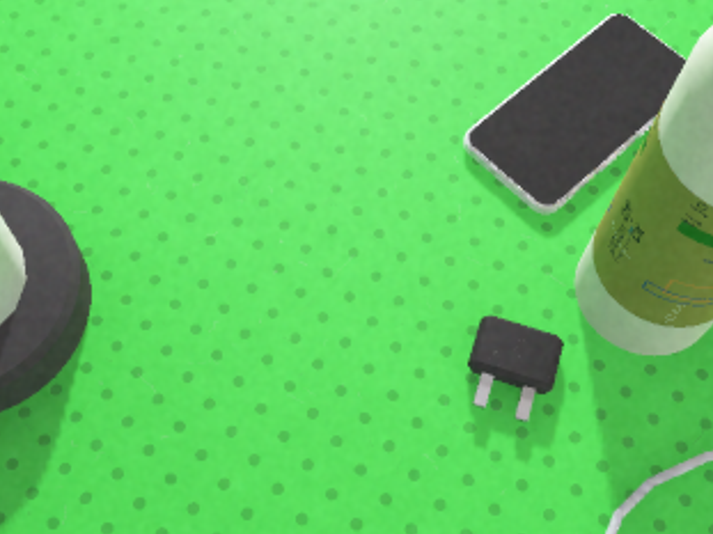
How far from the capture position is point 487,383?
50.1 centimetres

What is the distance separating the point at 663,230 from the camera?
1.379 feet

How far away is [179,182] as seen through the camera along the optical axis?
557 millimetres

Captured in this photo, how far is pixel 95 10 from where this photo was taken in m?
0.610

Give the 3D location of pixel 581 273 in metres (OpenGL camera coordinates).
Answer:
(0.120, -0.003, -0.523)

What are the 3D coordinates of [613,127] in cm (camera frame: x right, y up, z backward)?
(15.0, 8.3, -57.3)

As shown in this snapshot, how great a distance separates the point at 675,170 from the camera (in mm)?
392

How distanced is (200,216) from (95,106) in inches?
4.00

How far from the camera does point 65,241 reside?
1.639 feet

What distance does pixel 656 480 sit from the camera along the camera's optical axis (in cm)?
48.6

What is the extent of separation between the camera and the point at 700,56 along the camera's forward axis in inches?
14.45

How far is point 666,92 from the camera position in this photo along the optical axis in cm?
58.5

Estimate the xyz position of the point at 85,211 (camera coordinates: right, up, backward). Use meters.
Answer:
(-0.154, 0.032, -0.547)
